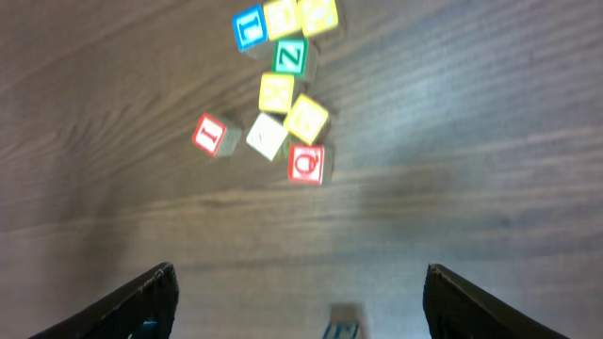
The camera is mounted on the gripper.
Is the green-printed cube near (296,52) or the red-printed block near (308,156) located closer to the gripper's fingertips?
red-printed block

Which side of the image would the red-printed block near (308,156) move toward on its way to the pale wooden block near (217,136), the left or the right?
left

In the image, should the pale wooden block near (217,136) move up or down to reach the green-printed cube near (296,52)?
up

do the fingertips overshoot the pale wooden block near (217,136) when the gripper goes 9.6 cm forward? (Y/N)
N.

